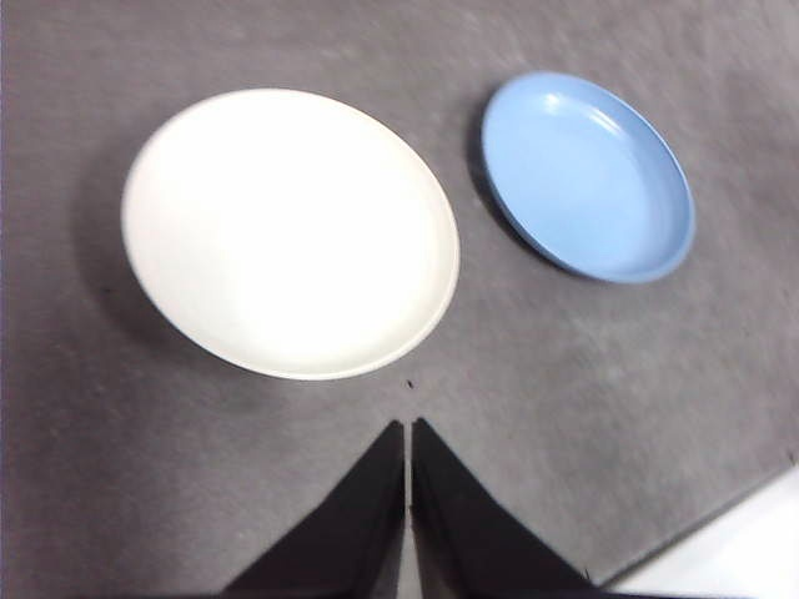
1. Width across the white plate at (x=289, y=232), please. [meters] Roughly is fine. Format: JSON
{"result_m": 0.20}
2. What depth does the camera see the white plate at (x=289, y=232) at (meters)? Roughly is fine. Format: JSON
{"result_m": 0.37}
